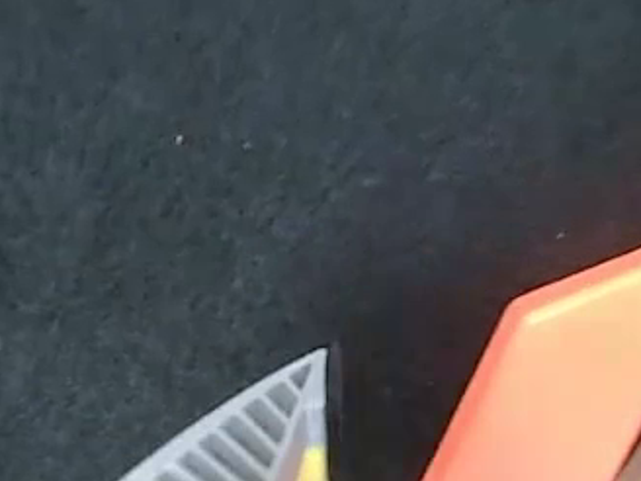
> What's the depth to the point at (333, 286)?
12.3 centimeters.
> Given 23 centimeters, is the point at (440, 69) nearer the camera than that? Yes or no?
Yes.
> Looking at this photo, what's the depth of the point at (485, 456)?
12.6 centimeters.
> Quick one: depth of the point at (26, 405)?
12.4 centimeters.
